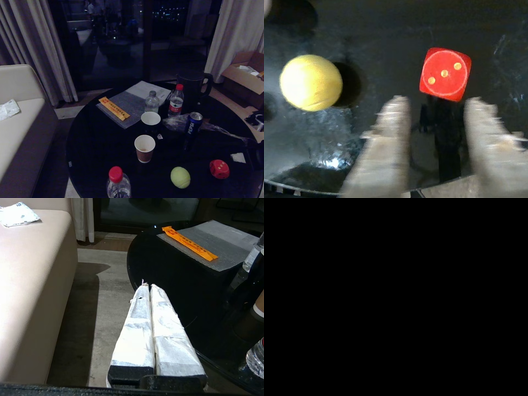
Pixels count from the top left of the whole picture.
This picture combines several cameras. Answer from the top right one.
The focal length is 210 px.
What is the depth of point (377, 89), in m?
0.281
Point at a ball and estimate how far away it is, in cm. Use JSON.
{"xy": [311, 82], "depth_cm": 23.2}
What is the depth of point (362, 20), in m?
0.277
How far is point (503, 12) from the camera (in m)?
0.256
